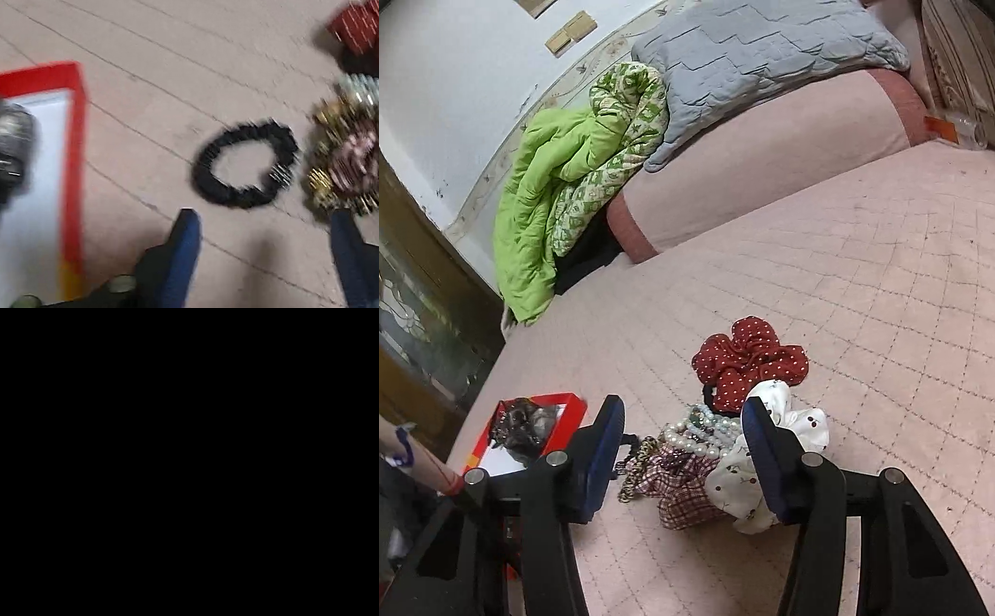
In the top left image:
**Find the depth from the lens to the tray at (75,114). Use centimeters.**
18.7 centimeters.

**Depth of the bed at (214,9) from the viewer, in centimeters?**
27.0 centimeters.

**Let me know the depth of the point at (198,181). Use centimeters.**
17.9 centimeters.

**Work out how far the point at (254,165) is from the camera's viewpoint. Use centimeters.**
18.6 centimeters.

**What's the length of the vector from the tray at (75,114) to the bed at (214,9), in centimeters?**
15.4 centimeters.

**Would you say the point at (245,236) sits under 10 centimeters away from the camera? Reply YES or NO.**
NO.

